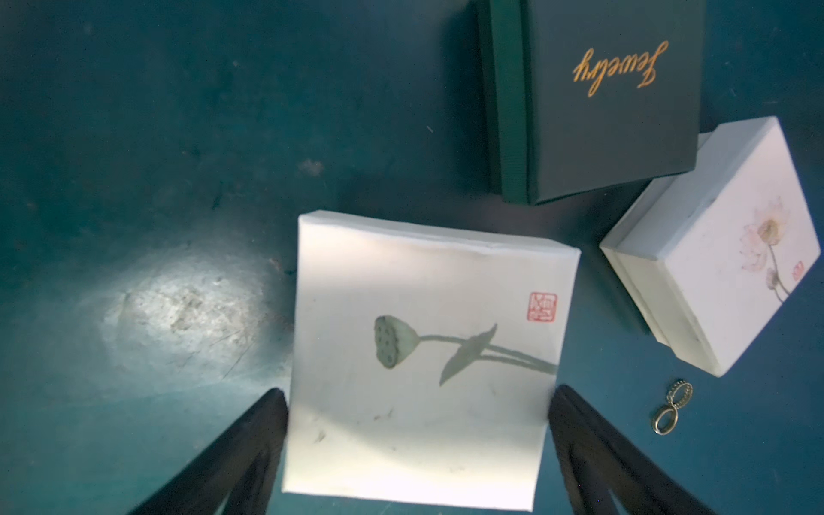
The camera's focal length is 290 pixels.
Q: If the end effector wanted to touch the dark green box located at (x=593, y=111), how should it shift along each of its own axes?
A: 69 mm to the right, then 82 mm up, then 58 mm forward.
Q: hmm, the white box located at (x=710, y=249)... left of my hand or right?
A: Right.
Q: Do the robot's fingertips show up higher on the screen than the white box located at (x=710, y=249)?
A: No.
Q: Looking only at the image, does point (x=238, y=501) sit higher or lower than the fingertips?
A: Lower.
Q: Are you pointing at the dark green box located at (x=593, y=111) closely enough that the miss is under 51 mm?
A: No.
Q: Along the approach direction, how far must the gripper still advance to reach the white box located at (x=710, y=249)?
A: 62 mm.
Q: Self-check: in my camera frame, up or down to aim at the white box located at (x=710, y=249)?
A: Up.
